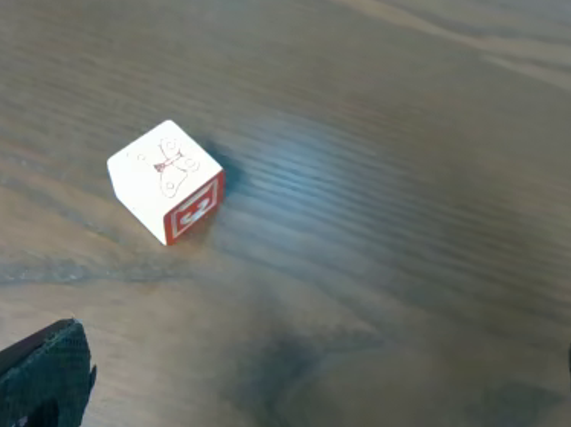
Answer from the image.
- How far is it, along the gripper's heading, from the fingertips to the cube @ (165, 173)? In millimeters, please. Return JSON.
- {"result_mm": 92}
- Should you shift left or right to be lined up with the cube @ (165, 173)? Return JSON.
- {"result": "left"}
